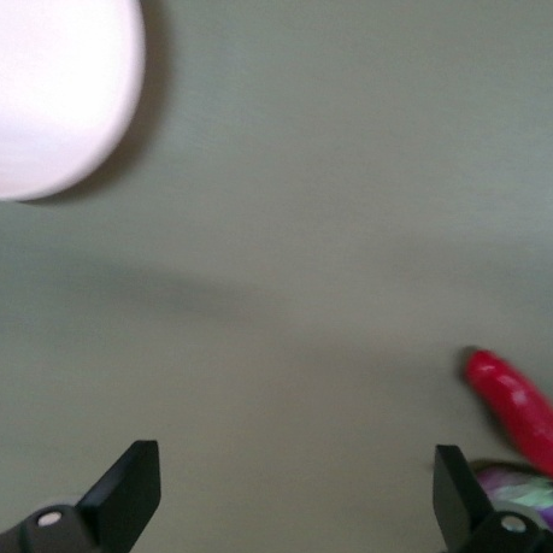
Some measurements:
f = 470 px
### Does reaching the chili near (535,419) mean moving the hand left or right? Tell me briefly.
right

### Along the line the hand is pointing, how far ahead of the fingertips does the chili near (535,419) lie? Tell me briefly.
Still 158 mm.

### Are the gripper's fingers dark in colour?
Yes, the gripper's fingers are black.

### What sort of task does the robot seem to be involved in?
tabletop object manipulation

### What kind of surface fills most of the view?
a plain grey surface

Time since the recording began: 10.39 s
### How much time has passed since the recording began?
10.39 s

